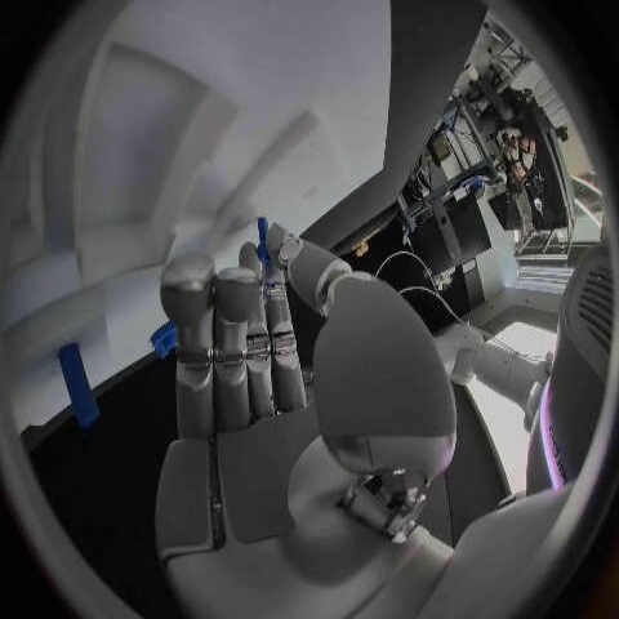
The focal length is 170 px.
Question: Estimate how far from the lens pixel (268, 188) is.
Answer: 10.0 cm.

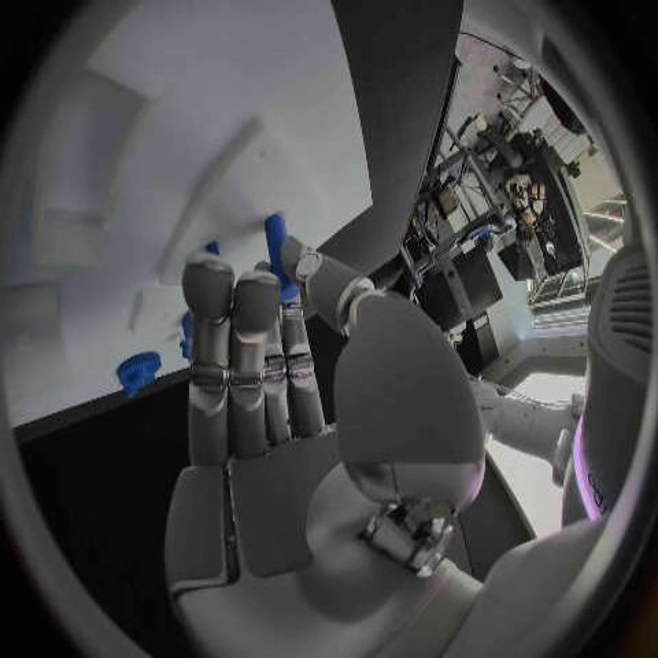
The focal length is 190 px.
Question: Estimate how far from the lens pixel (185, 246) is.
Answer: 9.3 cm.

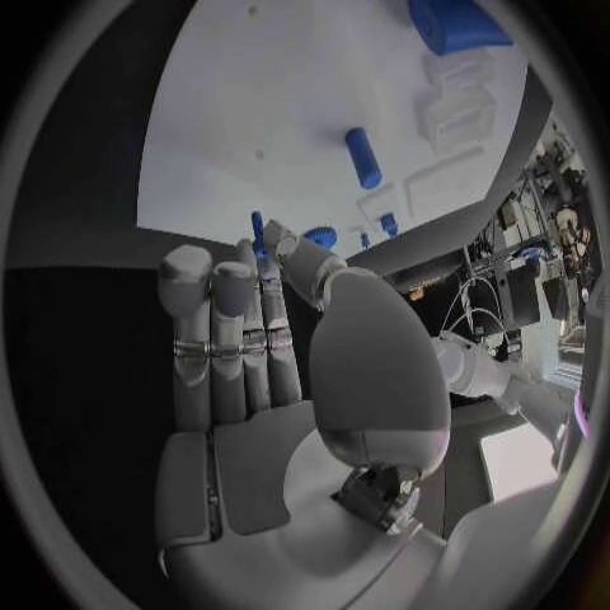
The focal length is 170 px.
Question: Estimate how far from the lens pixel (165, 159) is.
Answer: 8.6 cm.

